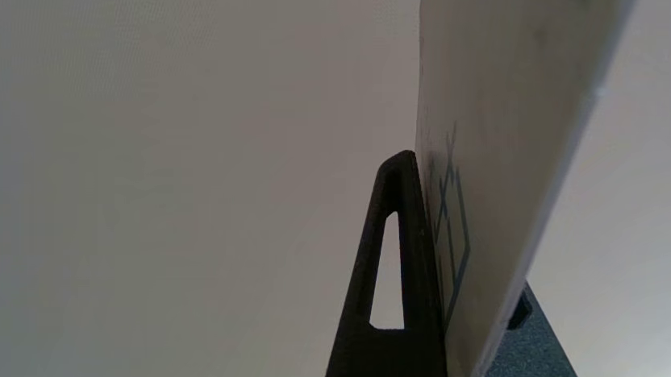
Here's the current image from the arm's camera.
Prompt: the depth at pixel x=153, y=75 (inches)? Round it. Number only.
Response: 12

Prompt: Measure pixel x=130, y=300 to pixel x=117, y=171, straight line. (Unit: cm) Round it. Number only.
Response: 15

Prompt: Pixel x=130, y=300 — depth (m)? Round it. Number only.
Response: 0.47

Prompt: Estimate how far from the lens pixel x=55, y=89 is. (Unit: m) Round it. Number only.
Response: 0.32

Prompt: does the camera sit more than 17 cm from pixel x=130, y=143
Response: yes

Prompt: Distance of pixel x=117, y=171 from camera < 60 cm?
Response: yes

